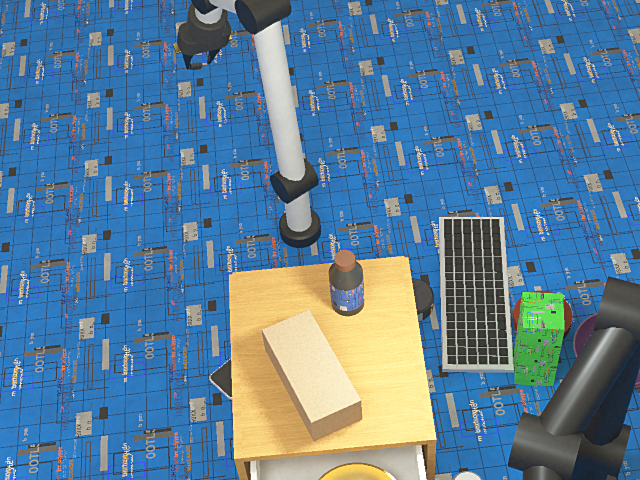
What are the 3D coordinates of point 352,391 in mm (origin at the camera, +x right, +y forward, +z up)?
(45, 1538, -209)

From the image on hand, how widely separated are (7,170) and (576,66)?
4.220ft

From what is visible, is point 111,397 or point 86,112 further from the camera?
point 86,112

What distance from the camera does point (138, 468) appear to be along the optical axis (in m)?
1.964

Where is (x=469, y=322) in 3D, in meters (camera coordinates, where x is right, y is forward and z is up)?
(0.281, 2.089, -0.155)

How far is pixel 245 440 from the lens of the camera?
5.131 feet

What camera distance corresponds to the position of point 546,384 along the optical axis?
201.0cm

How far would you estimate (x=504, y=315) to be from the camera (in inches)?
82.44

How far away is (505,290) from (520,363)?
8.21 inches

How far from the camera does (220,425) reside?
2007 mm

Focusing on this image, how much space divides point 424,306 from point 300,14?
3.019 feet

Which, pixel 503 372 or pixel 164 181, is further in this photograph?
pixel 164 181

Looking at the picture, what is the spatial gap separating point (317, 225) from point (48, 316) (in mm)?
559

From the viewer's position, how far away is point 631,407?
6.490 feet

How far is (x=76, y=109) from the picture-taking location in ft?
8.291

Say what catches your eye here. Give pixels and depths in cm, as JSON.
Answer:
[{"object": "keyboard", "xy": [474, 295], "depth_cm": 213.0}]

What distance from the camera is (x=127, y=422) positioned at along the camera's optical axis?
6.636 feet

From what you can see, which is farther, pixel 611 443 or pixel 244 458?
pixel 611 443
